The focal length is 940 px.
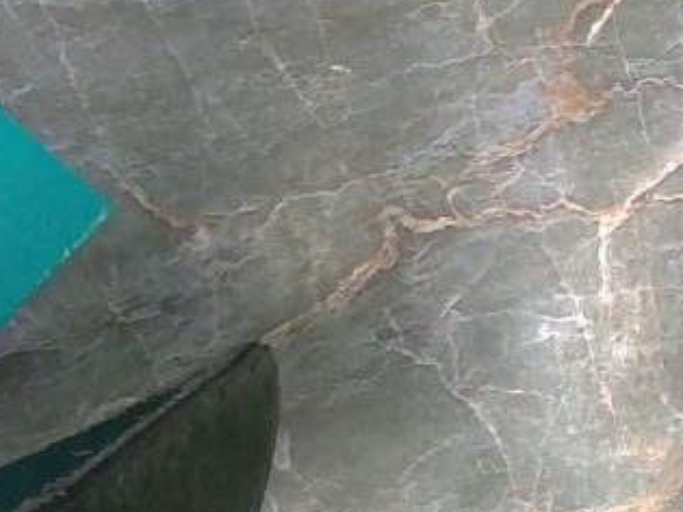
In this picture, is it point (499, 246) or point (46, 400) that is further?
point (499, 246)

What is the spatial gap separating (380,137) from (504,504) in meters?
0.08

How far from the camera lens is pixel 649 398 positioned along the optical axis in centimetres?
19.6

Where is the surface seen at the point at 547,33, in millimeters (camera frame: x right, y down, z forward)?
(42, -45, 186)

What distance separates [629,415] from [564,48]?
79mm

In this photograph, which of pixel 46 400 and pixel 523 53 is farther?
pixel 523 53

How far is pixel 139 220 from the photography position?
0.538ft

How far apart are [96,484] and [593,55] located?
13.4 centimetres

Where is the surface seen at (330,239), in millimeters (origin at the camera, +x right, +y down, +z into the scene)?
(-1, -3, 174)

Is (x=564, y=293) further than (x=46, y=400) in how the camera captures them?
Yes

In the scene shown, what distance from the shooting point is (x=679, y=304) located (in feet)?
0.65

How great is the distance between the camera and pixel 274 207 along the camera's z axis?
0.560ft

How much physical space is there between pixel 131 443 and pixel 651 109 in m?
0.13

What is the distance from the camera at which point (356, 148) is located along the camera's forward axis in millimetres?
175

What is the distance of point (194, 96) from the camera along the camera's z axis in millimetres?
166

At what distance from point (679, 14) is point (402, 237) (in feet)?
0.27

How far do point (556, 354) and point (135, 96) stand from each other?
0.09 metres

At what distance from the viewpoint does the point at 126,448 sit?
109mm

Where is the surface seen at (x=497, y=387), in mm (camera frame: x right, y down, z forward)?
(31, 26, 185)

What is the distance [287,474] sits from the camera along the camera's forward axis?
0.566ft

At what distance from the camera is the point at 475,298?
0.18 meters
